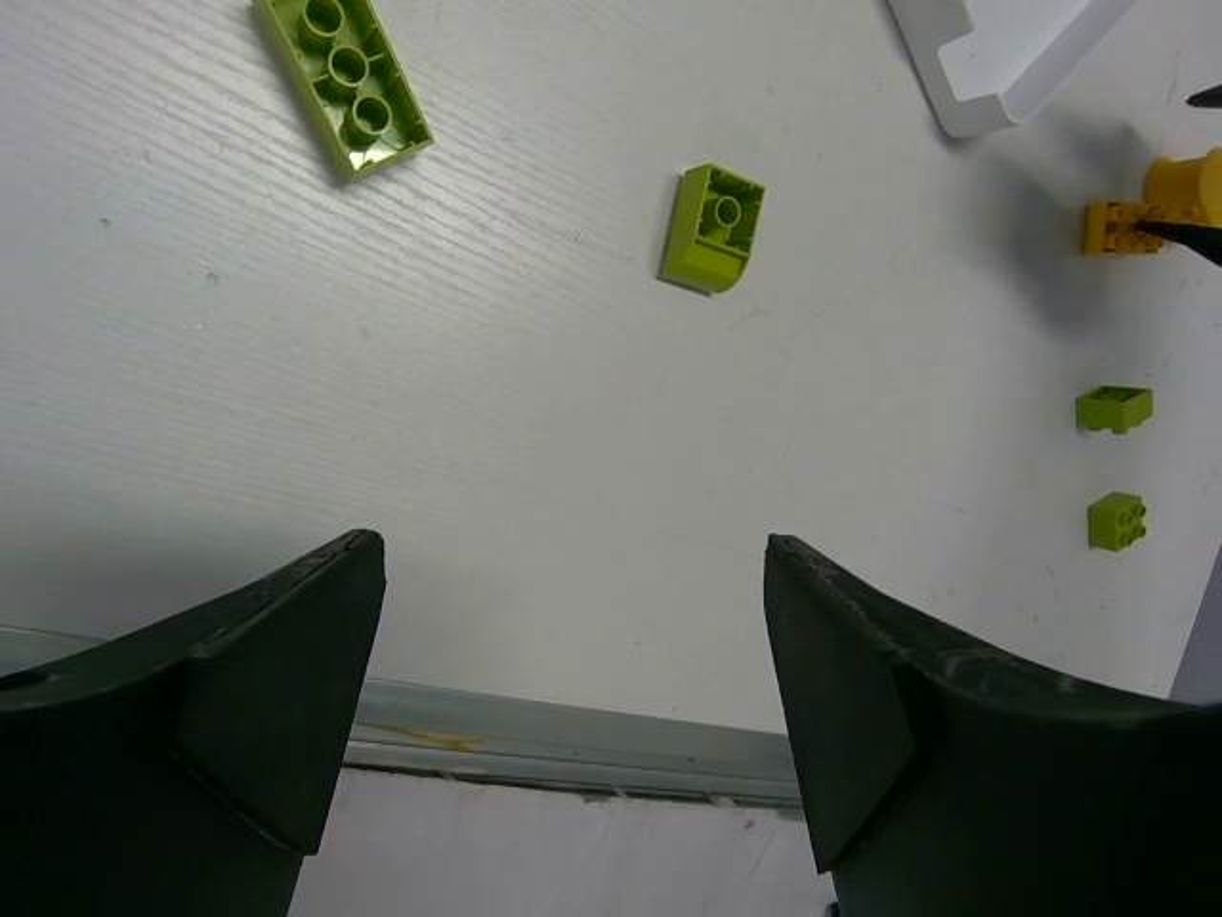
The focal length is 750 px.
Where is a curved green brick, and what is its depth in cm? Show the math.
Location: (1117, 516)
Opposite edges: (1117, 491), (1117, 551)
Size in pixels = 551 − 491 = 60 px
Actual size ≈ 4.2 cm
Depth = focal length × actual size ÷ size in pixels = 750 × 4.2 ÷ 60 = 52.5 cm
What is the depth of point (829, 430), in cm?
40.1
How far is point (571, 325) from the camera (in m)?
0.323
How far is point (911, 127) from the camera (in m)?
0.392
